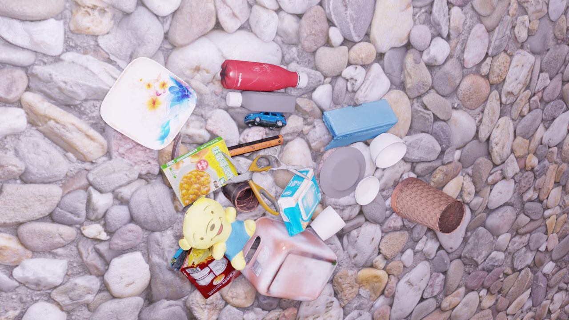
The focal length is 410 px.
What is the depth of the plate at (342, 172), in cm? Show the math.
Edge pixels: (341, 147), (341, 197)
Physical span ≈ 16.3 cm
Span in pixels = 197 − 147 = 50 px
Depth = focal length × physical span / span in pixels = 410 × 16.3 / 50 = 133.7 cm
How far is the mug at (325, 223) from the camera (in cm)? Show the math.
Edge pixels: (315, 232), (338, 214)
Physical span ≈ 9.4 cm
Span in pixels = √((338 − 315)² + (232 − 214)²) = 29 px
Depth = focal length × physical span / span in pixels = 410 × 9.4 / 29 = 132.9 cm
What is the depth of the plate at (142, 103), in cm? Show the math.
Edge pixels: (115, 81), (181, 128)
Physical span ≈ 19.7 cm
Span in pixels = √((181 − 115)² + (128 − 81)²) = 81 px
Depth = focal length × physical span / span in pixels = 410 × 19.7 / 81 = 99.7 cm
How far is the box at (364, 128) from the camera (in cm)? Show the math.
Edge pixels: (328, 130), (395, 115)
Physical span ≈ 21.3 cm
Span in pixels = √((395 − 328)² + (130 − 115)²) = 69 px
Depth = focal length × physical span / span in pixels = 410 × 21.3 / 69 = 126.6 cm
